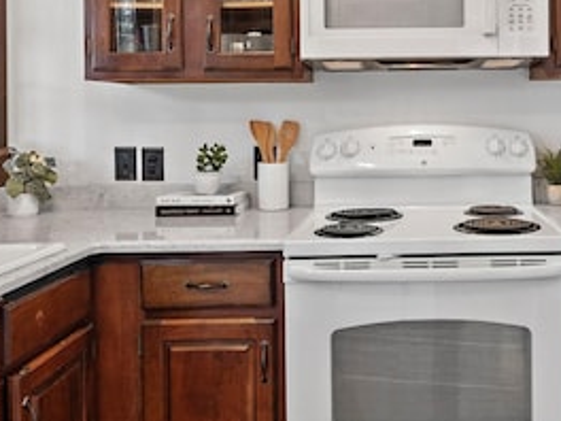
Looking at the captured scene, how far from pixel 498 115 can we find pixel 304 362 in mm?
1175

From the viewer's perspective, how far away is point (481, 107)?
2.70 meters

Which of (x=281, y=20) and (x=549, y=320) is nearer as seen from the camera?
(x=549, y=320)

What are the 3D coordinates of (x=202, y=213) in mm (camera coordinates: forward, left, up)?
(2622, 241, -5)

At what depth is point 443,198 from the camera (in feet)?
8.68

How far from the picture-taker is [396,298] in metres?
2.04

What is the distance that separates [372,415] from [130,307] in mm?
714

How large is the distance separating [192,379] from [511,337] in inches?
34.0

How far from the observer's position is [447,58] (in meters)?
2.35

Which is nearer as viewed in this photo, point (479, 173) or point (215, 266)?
point (215, 266)

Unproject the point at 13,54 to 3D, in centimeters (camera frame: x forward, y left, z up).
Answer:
(295, 94, 57)

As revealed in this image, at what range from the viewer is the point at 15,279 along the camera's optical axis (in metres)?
1.83

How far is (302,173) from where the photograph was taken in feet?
9.26

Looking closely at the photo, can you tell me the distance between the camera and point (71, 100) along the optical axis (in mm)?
2944

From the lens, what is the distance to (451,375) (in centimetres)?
205

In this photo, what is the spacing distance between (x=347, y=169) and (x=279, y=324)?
27.4 inches

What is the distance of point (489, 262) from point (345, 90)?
100 centimetres

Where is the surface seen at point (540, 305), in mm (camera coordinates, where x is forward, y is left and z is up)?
(1992, -679, -249)

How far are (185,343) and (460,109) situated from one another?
124cm

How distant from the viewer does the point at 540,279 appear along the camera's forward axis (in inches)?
77.7

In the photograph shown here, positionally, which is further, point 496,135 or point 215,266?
point 496,135
